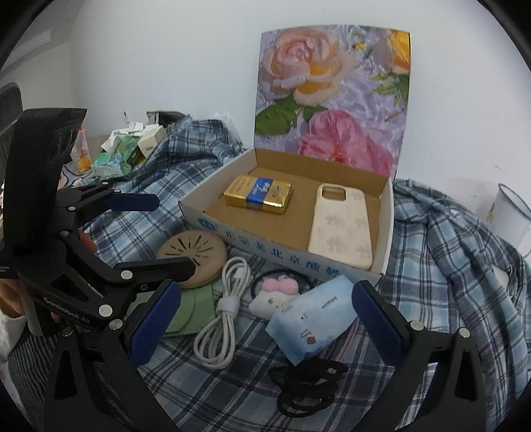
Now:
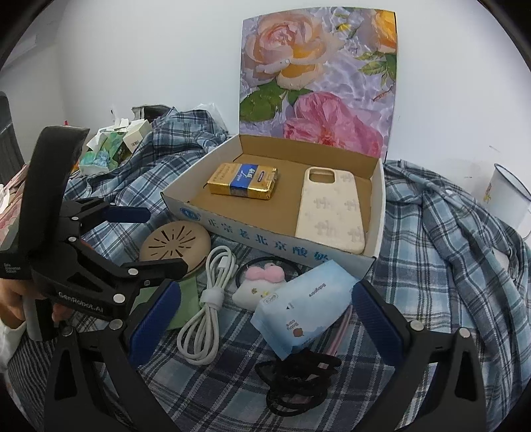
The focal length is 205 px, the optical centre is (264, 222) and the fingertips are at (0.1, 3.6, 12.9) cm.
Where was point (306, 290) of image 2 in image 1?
[319, 302]
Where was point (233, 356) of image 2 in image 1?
[247, 362]
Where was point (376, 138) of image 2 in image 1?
[386, 157]
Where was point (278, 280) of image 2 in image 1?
[292, 292]
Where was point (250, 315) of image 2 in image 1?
[263, 324]
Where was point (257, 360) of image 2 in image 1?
[270, 365]
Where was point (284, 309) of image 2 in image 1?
[299, 319]
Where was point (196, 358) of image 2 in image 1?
[211, 362]
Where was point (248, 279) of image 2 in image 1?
[264, 290]
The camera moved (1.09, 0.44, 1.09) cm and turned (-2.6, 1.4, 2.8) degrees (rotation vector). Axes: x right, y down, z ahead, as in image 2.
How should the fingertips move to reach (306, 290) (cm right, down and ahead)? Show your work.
Same point in image 1: (319, 302)
Lens distortion: too large to triangulate
Depth ~ 12.7 cm
Right of the camera ~ 2.8 cm
Down from the camera ~ 4.5 cm
From the fingertips = (right, down, depth) - fingertips = (2.8, 4.5, 12.7) - (0.1, 3.6, 12.9) = (2.7, 0.9, -0.2) cm
Between the fingers? maybe
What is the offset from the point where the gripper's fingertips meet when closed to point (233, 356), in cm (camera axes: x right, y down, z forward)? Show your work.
Same point in image 1: (247, 362)
Lens distortion: too large to triangulate
Depth ~ 12.8 cm
Right of the camera ~ -2.3 cm
Down from the camera ~ 10.0 cm
From the fingertips = (right, down, depth) - fingertips = (-2.3, 10.0, 12.8) - (0.1, 3.6, 12.9) = (-2.4, 6.4, -0.1) cm
Between the fingers? no
